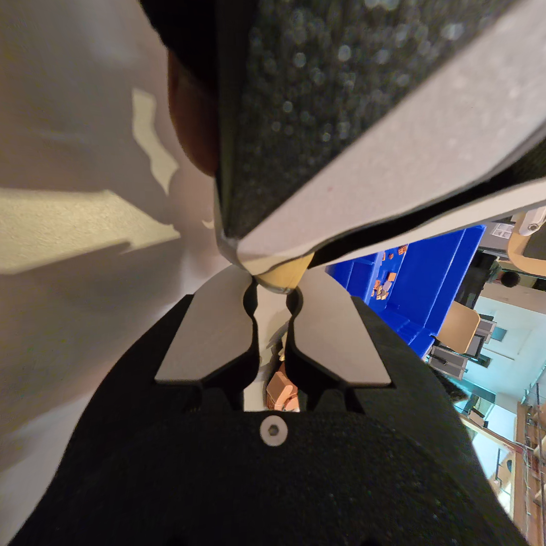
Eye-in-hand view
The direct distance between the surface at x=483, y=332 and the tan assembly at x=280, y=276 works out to 3044 mm.
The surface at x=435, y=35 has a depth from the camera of 18 mm.
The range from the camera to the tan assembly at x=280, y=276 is 89 mm.
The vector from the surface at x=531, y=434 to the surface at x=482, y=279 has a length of 5261 mm.
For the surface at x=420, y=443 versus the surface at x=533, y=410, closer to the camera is the surface at x=420, y=443.
